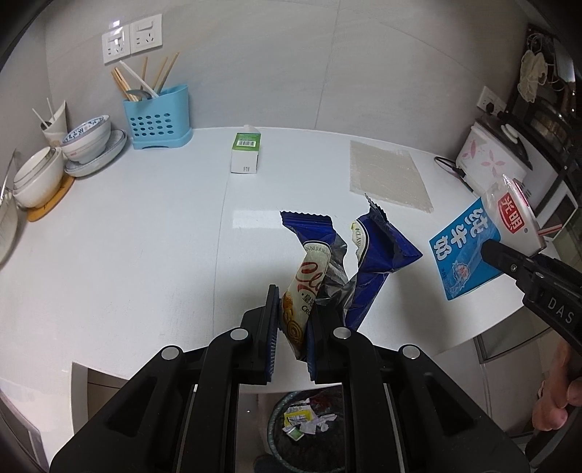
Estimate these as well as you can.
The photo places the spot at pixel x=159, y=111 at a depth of 35.5 cm.
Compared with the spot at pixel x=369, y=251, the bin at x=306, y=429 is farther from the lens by 43.2 cm.
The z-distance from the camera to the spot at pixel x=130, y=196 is 32.4 cm.
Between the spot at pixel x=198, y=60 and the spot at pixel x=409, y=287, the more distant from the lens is the spot at pixel x=198, y=60.
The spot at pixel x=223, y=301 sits 24.0 cm from the camera.
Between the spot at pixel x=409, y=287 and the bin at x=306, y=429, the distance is 61.5 cm.
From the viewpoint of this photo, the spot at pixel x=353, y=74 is 40.7 cm away.
